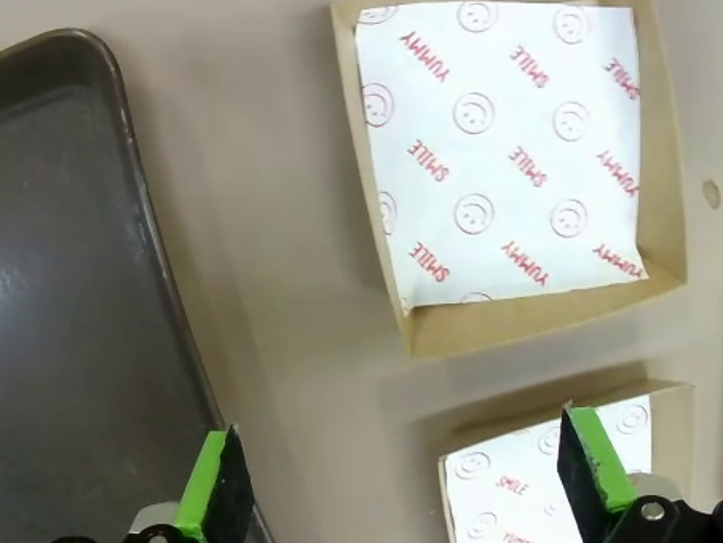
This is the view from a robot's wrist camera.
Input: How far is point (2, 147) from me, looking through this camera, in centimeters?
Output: About 23.0 cm.
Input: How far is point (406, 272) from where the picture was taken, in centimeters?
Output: About 25.2 cm.
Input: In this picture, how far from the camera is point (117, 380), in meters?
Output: About 0.258 m.
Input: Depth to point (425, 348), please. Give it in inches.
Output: About 9.2 in.
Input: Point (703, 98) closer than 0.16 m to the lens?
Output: No.
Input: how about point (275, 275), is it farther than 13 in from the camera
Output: No.
